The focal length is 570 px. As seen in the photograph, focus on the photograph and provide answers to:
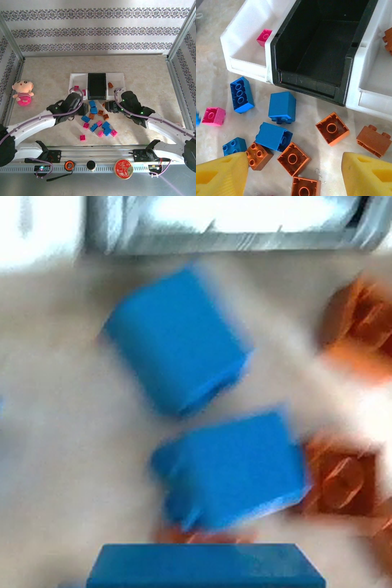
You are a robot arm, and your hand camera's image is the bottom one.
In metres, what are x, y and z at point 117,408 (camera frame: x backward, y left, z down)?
(-0.206, 0.028, 0.006)

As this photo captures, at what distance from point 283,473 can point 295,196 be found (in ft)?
0.319

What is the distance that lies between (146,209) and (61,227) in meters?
0.028

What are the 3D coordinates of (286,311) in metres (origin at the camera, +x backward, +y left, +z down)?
(-0.241, -0.038, -0.033)

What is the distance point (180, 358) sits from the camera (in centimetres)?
18.5

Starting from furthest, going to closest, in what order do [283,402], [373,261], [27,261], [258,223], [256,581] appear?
[373,261]
[283,402]
[258,223]
[27,261]
[256,581]

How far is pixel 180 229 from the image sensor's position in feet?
0.630

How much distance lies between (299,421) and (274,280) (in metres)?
0.061

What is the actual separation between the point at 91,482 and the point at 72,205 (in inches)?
3.58

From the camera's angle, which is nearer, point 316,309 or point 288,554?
point 288,554

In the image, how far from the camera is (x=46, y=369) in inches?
7.90

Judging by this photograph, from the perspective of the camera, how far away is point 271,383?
0.758 ft

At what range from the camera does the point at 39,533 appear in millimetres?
188

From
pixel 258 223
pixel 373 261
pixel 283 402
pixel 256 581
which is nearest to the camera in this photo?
pixel 256 581

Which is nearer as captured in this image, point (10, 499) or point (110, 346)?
point (10, 499)

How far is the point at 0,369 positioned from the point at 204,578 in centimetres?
14.3

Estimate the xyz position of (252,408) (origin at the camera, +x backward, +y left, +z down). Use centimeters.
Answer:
(-22.6, -2.3, 0.7)

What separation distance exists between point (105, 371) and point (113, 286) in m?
0.033

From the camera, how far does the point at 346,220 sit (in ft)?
0.706

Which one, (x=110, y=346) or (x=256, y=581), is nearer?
(x=256, y=581)

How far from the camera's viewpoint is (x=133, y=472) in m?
0.204

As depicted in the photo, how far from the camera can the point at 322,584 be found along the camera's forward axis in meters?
0.074

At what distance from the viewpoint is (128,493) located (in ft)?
0.660
